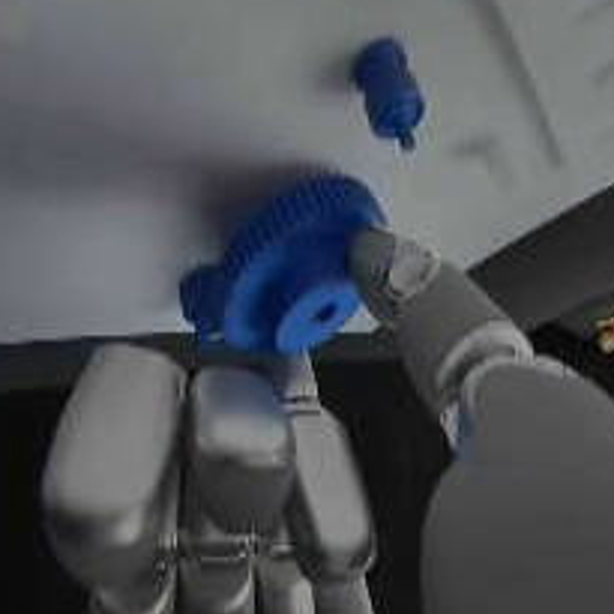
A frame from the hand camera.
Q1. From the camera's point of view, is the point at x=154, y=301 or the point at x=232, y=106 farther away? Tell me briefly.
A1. The point at x=154, y=301 lies farther out.

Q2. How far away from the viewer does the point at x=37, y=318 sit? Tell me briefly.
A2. It's about 13.6 centimetres away.

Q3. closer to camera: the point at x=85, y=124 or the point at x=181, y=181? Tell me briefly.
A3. The point at x=85, y=124, by the look of it.

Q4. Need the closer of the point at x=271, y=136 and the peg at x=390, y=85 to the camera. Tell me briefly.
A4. The peg at x=390, y=85, I think.

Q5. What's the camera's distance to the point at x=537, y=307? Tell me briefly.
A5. 42.8 centimetres.

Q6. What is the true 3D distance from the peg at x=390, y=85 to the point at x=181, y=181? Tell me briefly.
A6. Around 5.9 centimetres.

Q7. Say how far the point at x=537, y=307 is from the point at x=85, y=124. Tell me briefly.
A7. It's about 46.8 centimetres.

